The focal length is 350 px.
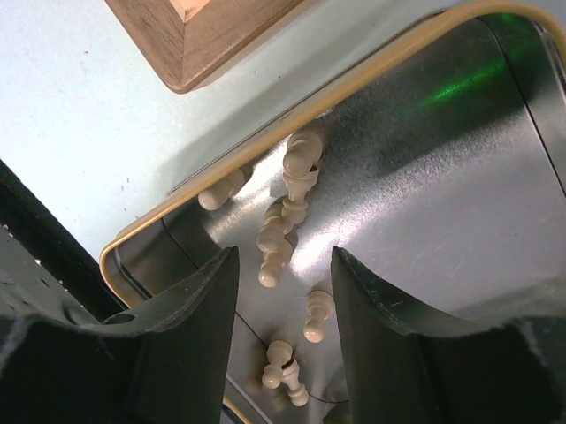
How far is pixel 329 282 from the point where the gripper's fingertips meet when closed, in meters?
0.054

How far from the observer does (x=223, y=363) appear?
0.112 meters

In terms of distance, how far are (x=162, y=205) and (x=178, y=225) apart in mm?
63

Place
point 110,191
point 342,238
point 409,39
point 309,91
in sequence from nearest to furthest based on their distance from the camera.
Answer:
point 409,39 → point 309,91 → point 342,238 → point 110,191

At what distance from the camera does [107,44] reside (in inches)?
6.36

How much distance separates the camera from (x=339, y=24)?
0.137m

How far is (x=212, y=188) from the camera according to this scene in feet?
0.492

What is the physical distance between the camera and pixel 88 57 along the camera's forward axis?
0.167m

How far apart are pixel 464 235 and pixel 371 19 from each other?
0.104m

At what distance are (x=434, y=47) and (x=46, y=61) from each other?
183 millimetres

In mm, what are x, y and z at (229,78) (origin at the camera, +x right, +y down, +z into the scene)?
(-26, -62, 156)

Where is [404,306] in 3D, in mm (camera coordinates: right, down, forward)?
(28, 22, 83)

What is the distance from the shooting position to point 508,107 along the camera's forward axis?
134mm

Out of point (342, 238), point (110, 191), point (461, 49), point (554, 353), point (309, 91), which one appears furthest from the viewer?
point (110, 191)

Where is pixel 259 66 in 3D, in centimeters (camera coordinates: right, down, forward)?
(-1.2, -6.5, 15.1)

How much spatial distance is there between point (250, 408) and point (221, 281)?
0.118 metres

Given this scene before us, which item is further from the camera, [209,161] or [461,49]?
[209,161]

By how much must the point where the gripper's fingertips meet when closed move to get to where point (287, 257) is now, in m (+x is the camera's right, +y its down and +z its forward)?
(0.002, 0.006, 0.030)

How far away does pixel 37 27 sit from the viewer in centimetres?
16.5

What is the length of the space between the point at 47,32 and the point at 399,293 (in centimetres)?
19.6

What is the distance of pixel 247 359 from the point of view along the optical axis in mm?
206

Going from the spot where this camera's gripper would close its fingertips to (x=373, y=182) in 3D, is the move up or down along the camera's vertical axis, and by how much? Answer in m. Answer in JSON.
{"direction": "up", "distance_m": 0.032}

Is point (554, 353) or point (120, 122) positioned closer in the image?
point (554, 353)

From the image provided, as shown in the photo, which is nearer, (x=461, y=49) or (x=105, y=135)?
(x=461, y=49)

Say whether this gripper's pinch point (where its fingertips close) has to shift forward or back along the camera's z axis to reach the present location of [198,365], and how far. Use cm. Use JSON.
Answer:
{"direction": "back", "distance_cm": 6.8}

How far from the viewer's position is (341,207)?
169mm

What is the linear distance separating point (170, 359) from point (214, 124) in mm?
128
